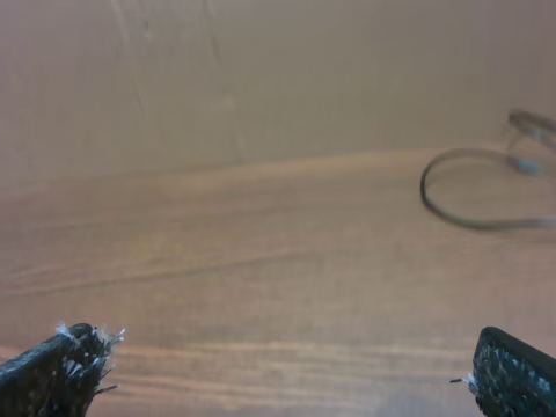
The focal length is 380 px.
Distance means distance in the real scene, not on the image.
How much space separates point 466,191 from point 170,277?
360 mm

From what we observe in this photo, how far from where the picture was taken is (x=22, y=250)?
1.675 feet

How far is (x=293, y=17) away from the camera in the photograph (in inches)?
20.52

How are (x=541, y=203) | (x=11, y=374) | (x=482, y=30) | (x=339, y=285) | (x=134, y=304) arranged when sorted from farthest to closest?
(x=482, y=30) > (x=541, y=203) > (x=134, y=304) > (x=339, y=285) > (x=11, y=374)

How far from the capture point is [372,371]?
26.6cm

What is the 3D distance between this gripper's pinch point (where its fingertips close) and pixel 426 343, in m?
0.222

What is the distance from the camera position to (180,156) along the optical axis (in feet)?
2.160

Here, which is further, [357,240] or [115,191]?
[115,191]

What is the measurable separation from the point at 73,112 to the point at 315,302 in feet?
1.802

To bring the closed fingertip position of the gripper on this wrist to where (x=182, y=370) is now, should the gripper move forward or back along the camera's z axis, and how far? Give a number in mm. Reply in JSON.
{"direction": "forward", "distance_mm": 202}

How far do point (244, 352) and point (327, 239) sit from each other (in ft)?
0.527

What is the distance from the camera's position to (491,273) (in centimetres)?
32.6

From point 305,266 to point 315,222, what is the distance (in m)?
0.080

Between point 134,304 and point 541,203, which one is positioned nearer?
point 134,304

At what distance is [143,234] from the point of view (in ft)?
1.623

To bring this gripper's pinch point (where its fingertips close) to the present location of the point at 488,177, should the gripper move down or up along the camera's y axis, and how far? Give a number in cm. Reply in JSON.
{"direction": "up", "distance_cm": 7.4}

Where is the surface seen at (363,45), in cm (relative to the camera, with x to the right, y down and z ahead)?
(12.1, -23.0, 52.4)

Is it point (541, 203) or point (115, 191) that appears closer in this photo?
point (541, 203)

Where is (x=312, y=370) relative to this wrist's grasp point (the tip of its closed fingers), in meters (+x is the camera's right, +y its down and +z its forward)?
(0.022, 0.085, 0.181)

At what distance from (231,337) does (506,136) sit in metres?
0.506

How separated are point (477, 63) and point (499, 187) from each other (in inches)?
7.51

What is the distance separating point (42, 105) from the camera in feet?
2.128

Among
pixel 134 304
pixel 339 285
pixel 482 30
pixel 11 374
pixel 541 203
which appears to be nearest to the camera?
pixel 11 374

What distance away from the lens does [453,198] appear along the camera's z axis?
1.442 ft

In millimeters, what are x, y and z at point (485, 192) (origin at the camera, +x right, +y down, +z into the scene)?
(250, -19, 440)

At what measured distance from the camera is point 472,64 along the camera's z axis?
51.4 centimetres

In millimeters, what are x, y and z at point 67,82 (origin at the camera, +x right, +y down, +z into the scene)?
(-342, -205, 621)
